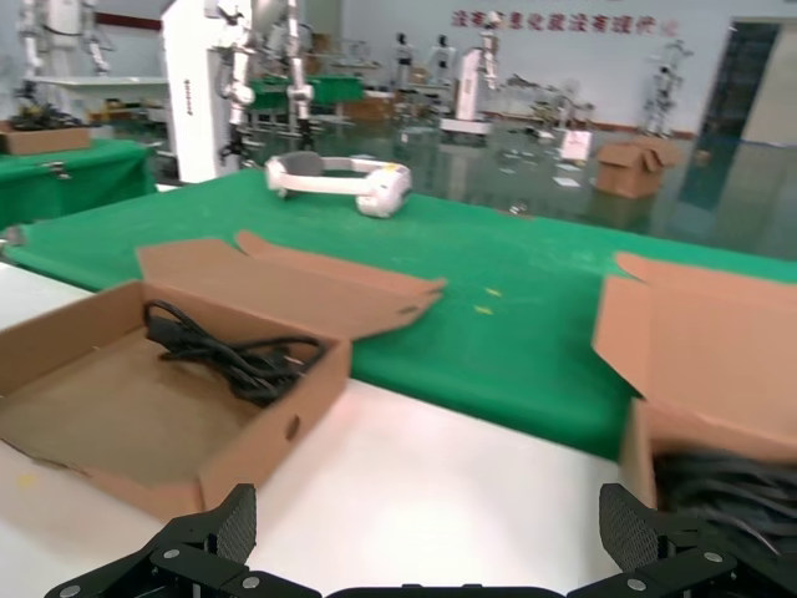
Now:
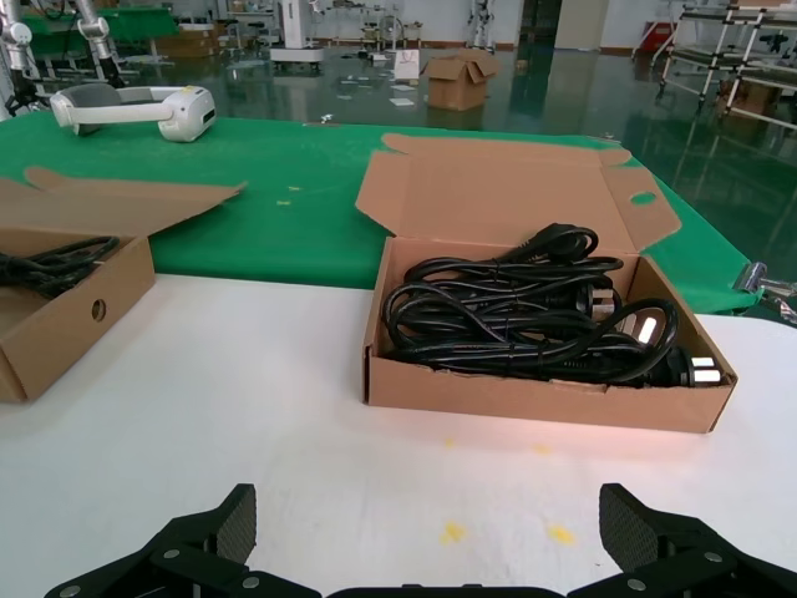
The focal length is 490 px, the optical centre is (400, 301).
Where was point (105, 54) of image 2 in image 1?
[304, 115]
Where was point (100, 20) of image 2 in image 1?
[307, 87]
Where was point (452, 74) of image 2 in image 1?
[626, 160]
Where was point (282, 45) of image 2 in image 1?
[452, 116]
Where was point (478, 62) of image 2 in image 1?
[658, 152]
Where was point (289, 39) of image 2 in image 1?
[461, 111]
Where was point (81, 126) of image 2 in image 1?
[287, 191]
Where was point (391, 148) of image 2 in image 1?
[628, 273]
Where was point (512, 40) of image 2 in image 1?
[692, 129]
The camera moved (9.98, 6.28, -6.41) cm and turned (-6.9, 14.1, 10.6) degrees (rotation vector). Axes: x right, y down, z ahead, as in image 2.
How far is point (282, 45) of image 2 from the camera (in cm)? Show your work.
In image 1: (452, 116)
Lens distortion: small
With the camera's turn undone = (452, 116) rotated by (6.9, -14.1, -10.6) degrees = (287, 47)
Disparity in x = 287 - 282 = 5 px, too small to triangulate
Depth: about 542.6 cm
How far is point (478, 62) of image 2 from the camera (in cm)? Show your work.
In image 1: (658, 152)
Lens distortion: small
With the camera's turn undone = (658, 152) rotated by (6.9, -14.1, -10.6) degrees = (493, 68)
Disparity in x = 493 - 478 = 15 px
Pixels from centre = 493 - 400 = 93 px
Depth = (focal length * move right - pixels from centre * move ahead) / disparity = (490 * 9.98 - 93 * (-6.41)) / 15 = (4890.2 - (-596.13)) / 15 = 5486.33 / 15 = 365.8 cm
